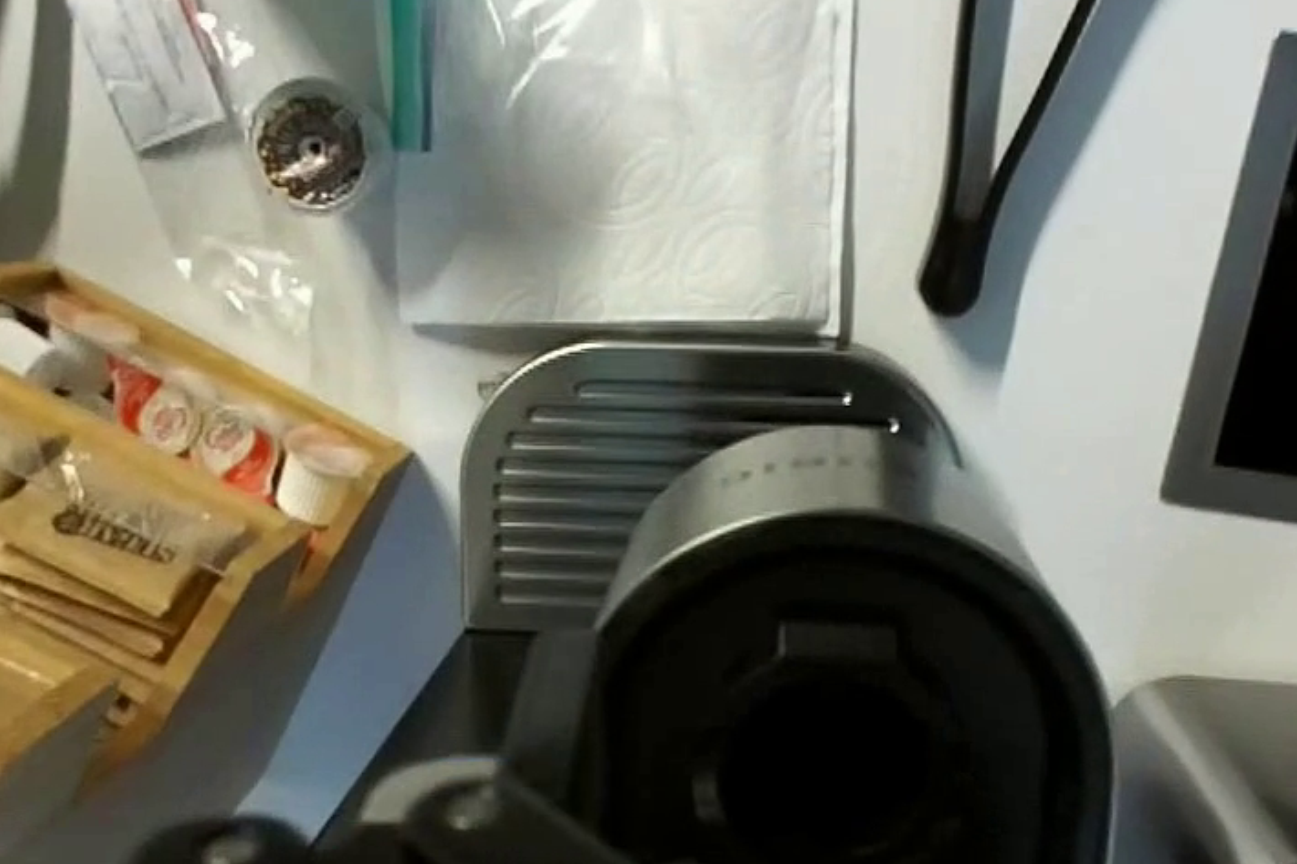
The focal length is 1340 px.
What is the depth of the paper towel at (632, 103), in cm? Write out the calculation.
True size ≈ 15.7 cm
Opposite edges: (434, 102), (849, 106)
Apparent size = √((849 − 434)² + (106 − 102)²) = 415 px
Depth = focal length × true size ÷ apparent size = 1340 × 15.7 ÷ 415 = 50.7 cm
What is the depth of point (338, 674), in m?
0.59
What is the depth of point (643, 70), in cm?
50.3
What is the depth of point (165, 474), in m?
0.42
